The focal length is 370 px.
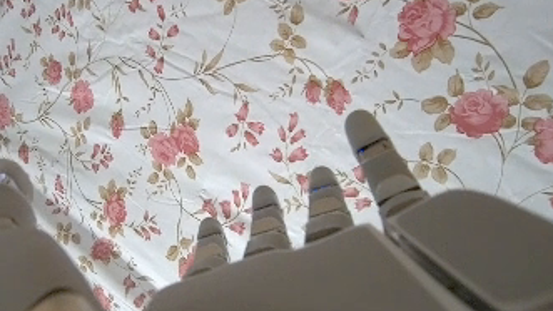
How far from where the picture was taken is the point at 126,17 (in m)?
0.577

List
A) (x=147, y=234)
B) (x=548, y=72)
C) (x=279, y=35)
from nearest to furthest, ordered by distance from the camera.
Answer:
(x=548, y=72) < (x=279, y=35) < (x=147, y=234)

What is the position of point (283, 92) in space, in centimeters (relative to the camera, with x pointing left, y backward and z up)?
(-0.3, -52.3, 7.8)

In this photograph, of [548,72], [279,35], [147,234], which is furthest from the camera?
[147,234]

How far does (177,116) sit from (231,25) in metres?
0.150

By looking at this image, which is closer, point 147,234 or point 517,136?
point 517,136

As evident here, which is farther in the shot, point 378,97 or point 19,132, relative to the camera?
point 19,132

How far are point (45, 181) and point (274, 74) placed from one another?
51.6 cm

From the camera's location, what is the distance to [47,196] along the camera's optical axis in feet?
2.235

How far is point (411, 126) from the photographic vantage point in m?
0.487

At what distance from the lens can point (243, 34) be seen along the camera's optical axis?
1.729ft

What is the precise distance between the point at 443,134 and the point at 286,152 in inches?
7.03

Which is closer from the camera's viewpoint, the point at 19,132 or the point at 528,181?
the point at 528,181

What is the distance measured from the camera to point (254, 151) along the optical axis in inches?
21.50

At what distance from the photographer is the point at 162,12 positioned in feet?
1.828

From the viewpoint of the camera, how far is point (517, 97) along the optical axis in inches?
17.91

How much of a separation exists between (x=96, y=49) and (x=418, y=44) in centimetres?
49.0

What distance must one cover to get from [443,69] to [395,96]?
52 mm

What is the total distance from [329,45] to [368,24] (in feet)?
0.152

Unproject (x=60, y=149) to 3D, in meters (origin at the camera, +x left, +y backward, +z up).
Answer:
(0.427, -0.658, 0.012)

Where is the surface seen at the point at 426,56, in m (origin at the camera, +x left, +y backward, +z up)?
(-0.158, -0.473, 0.101)

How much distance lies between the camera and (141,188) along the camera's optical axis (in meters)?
0.611

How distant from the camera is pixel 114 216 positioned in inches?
24.94
